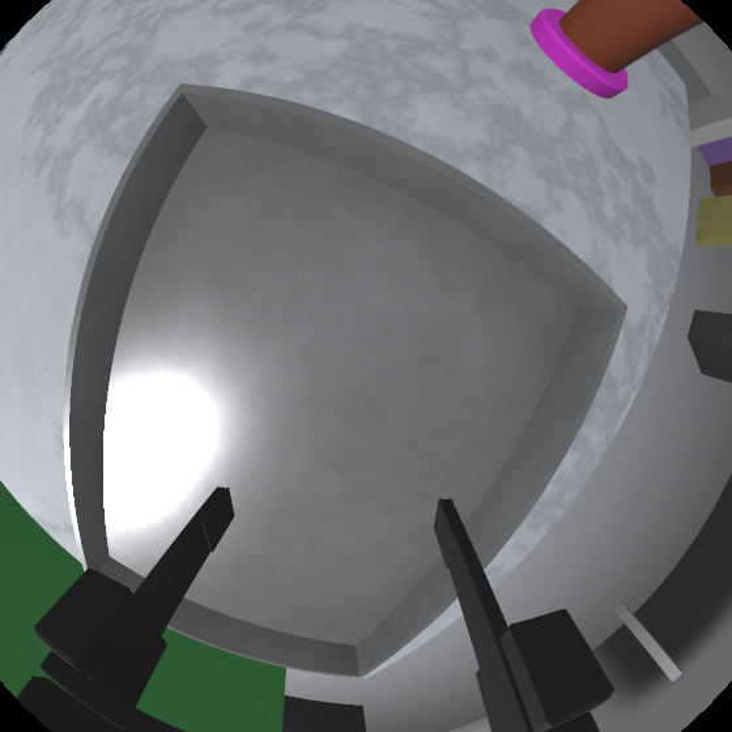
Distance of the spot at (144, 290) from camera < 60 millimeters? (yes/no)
No.
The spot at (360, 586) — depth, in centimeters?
15.8 centimeters.
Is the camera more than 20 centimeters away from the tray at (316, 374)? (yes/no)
No.
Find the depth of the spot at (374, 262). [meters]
0.123 meters.
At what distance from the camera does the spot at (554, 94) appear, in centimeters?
11.0 centimeters.
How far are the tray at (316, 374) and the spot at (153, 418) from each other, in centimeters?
9.1 centimeters.
